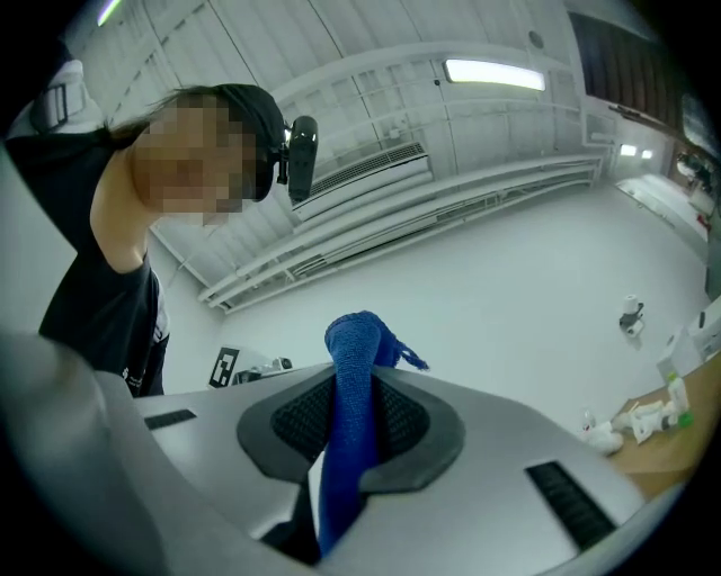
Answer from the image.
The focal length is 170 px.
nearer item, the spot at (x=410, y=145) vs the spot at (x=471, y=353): The spot at (x=471, y=353).
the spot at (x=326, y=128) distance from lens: 118 cm.
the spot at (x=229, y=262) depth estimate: 201 cm.
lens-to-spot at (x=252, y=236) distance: 182 cm.
